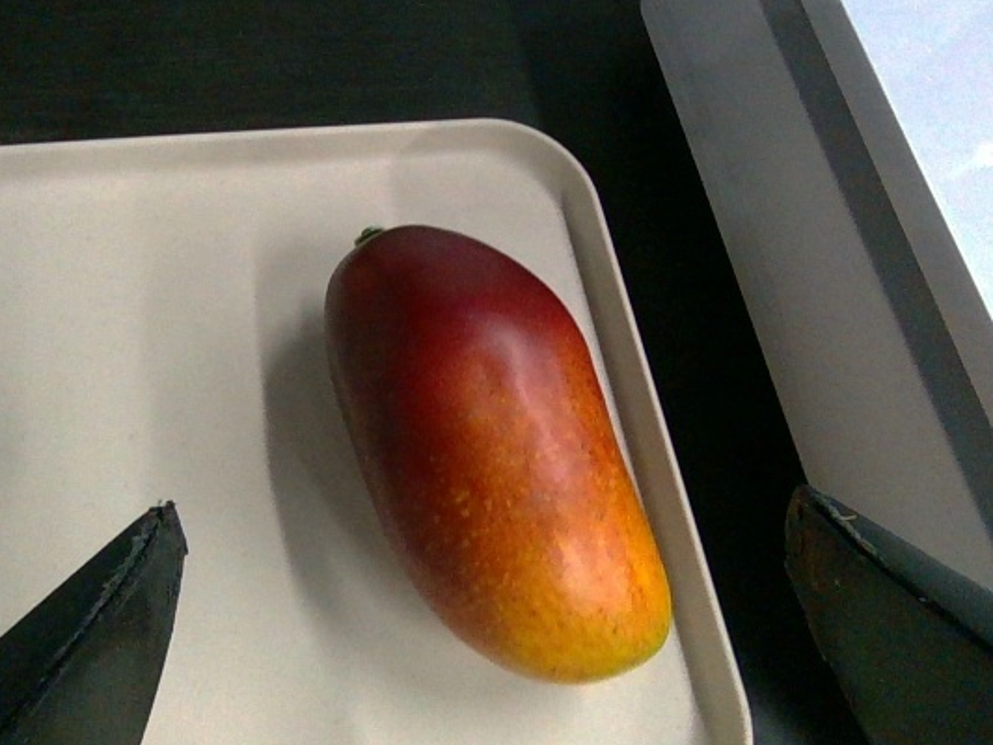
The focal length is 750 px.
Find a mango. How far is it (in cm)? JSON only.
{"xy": [492, 447], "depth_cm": 15.1}
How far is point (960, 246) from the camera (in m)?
0.153
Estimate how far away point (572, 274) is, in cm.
23.7
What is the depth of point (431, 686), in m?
0.188
